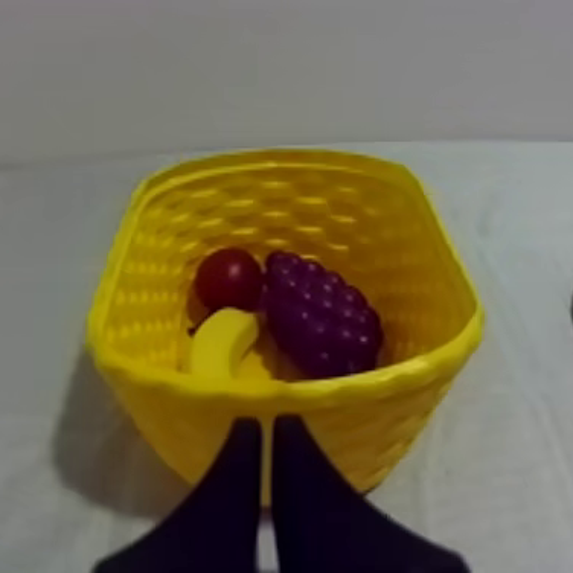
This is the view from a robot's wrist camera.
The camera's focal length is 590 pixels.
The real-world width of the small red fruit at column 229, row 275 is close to 5 cm.
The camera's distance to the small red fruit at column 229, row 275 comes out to 42 cm.
